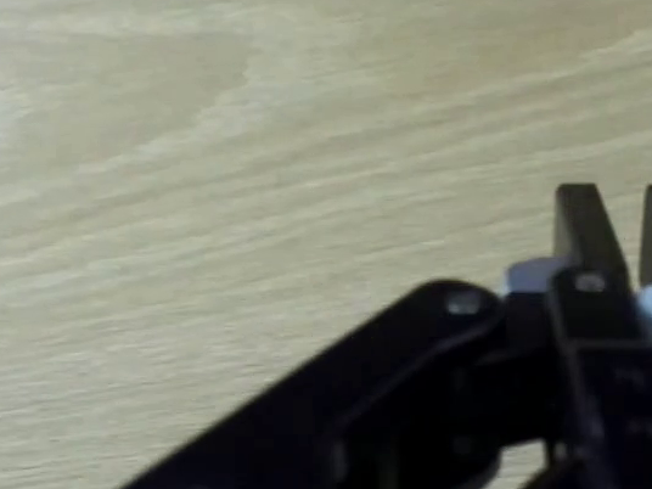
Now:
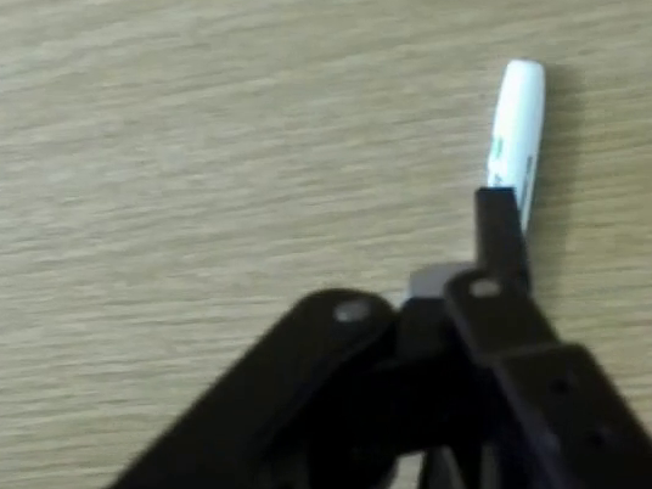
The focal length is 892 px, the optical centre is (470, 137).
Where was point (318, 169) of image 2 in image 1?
hidden
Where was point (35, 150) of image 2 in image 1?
[260, 298]
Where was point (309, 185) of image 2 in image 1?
hidden
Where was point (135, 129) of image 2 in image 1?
[336, 281]
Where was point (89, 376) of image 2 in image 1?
hidden
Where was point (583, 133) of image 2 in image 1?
out of view
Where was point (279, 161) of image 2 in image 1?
hidden
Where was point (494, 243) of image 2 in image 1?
on the gripper
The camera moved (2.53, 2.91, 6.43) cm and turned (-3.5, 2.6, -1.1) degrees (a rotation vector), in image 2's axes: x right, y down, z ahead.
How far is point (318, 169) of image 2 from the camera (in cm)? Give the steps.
Match in image 1: hidden, so can't triangulate
Estimated depth ≈ 21.8 cm
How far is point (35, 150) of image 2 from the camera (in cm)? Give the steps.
Match in image 1: (260, 298)
Lens distortion: small
Corrected for the turn = (260, 298) rotated by (3.5, -2.6, 1.1) degrees = (216, 239)
Disparity in x = 216 - 35 = 181 px
Pixels from centre = 216 - 470 = -254 px
Depth = (focal length · move right - pixels from centre · move ahead) / disparity = (892 · 2.53 - (-254) · 6.43) / 181 = (2256.76 - (-1633.22)) / 181 = 3889.98 / 181 = 21.5 cm
